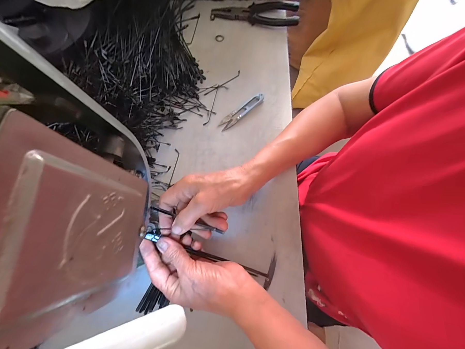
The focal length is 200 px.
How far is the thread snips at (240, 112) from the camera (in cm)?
36.2
